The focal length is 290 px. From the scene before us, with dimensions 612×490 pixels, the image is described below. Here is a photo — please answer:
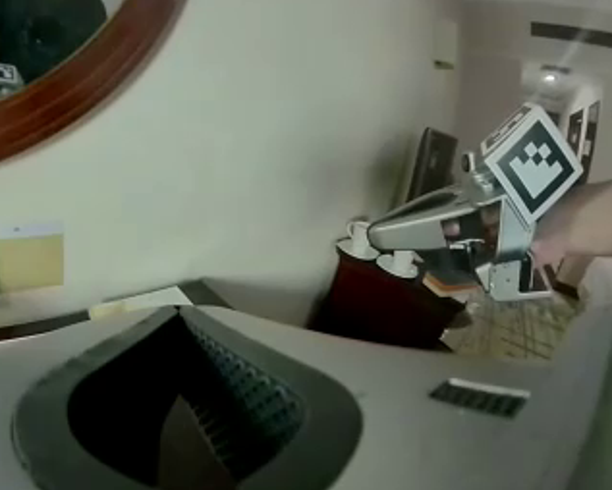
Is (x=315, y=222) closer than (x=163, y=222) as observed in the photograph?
No

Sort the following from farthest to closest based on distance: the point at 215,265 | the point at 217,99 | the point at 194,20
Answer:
the point at 215,265 → the point at 217,99 → the point at 194,20

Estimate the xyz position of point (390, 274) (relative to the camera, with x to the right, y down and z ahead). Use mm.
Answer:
(284, 103, 1077)

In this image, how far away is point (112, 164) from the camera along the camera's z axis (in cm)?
35.0

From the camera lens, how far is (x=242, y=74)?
0.484 m

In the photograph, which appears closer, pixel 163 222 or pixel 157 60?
pixel 157 60

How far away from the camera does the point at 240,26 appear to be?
0.432 m

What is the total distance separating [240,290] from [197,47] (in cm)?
59.6

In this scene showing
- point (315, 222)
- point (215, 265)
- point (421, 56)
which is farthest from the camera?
point (421, 56)

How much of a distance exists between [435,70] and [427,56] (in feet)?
0.906

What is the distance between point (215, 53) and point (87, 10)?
0.238 metres

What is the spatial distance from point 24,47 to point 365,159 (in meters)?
1.131

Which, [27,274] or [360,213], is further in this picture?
[360,213]

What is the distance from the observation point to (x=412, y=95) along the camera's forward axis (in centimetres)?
145.4

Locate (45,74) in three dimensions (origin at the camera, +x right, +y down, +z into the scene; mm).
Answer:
(-288, -188, 202)

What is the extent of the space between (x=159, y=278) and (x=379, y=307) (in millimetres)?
825

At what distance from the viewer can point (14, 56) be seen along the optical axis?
0.536ft

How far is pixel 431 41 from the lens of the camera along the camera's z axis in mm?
1586

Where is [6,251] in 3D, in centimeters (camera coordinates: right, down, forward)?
(-38.9, 4.1, 26.6)

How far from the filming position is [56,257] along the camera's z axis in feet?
1.099

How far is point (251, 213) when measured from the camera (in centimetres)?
67.9

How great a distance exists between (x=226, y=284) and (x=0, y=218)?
20.63 inches

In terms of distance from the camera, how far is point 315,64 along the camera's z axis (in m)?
0.669
